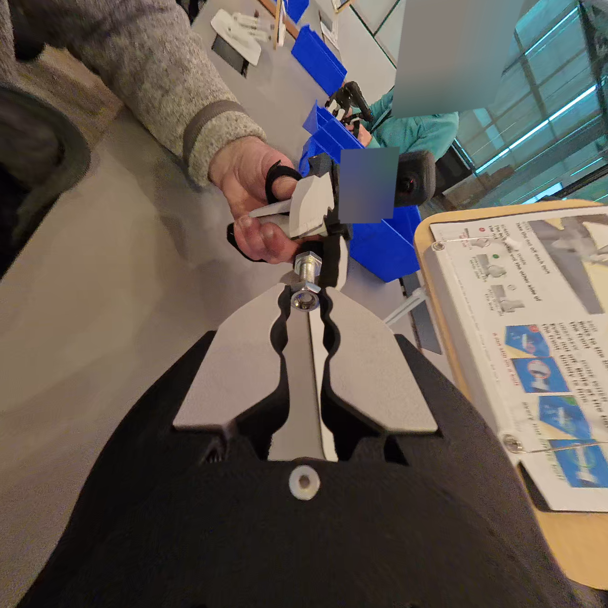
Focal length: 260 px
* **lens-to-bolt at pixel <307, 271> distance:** 151mm
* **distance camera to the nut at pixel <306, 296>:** 141mm
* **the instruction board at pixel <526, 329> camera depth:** 239mm
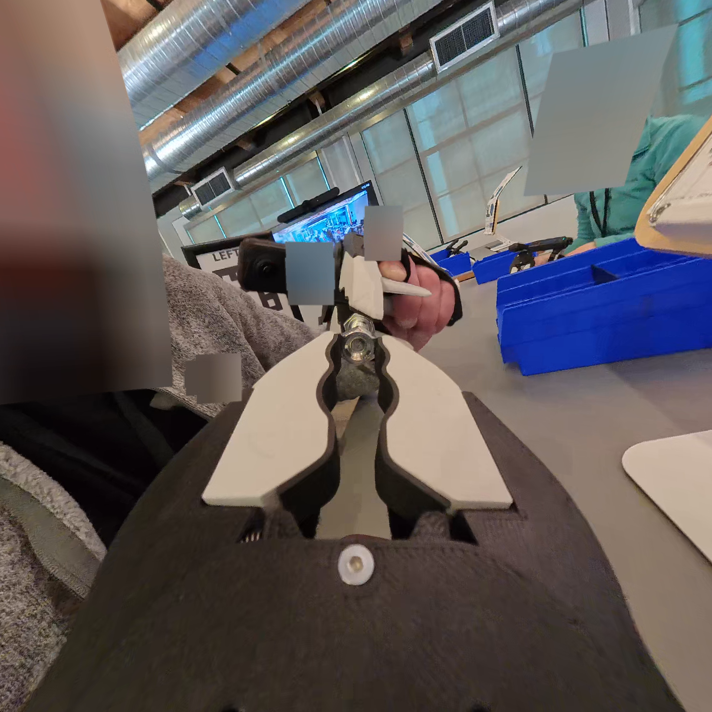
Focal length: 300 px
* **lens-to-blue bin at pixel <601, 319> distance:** 336mm
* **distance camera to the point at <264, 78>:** 2793mm
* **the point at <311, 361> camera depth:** 108mm
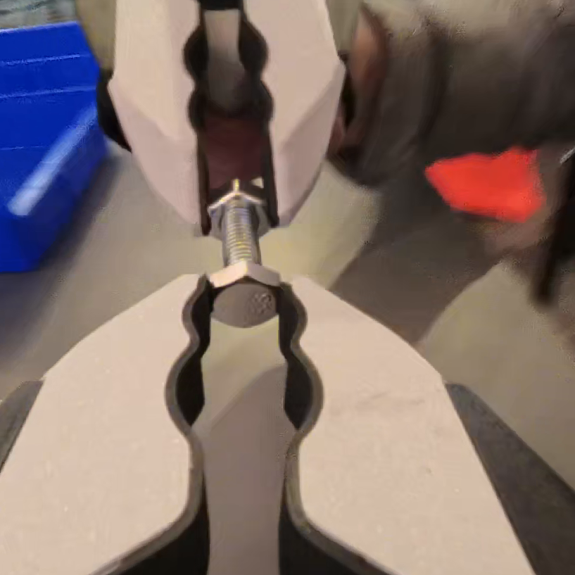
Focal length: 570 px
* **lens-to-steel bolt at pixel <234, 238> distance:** 144mm
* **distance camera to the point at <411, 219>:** 399mm
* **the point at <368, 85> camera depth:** 324mm
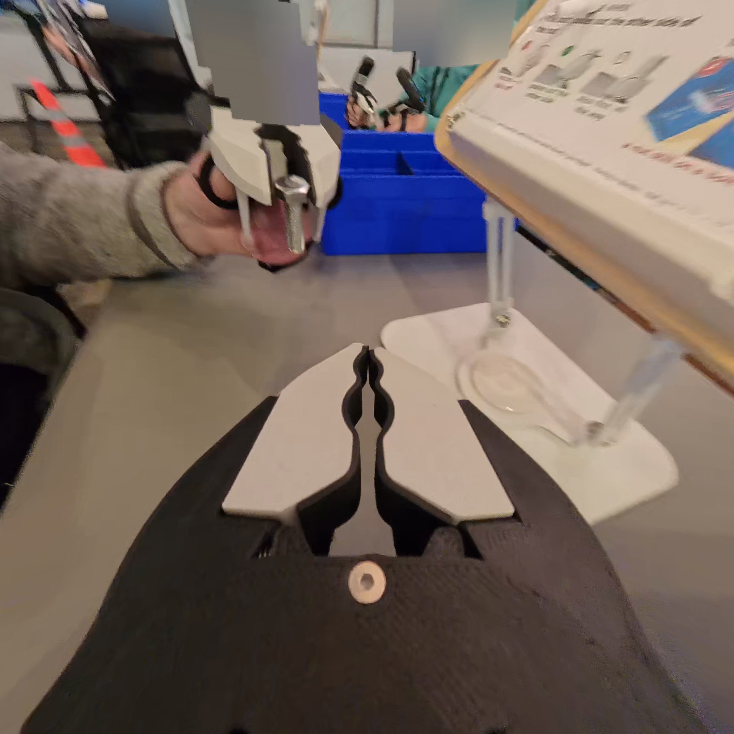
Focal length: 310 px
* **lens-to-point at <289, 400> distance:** 95mm
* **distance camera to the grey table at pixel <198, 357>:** 292mm
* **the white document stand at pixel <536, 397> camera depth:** 262mm
